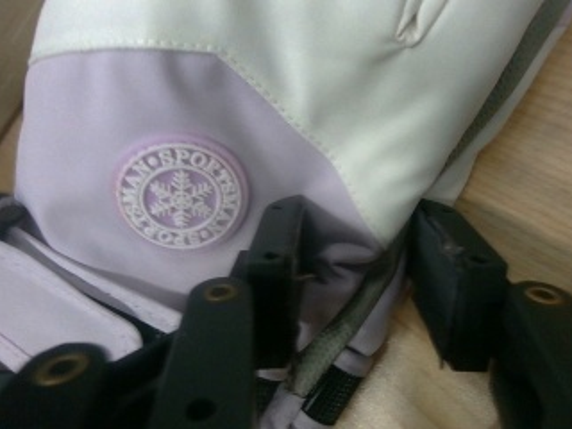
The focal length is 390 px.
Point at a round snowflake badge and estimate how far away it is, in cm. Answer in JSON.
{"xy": [181, 197], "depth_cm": 10.3}
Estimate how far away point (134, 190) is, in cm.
10.3
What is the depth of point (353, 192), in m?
0.094
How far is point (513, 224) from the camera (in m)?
0.108
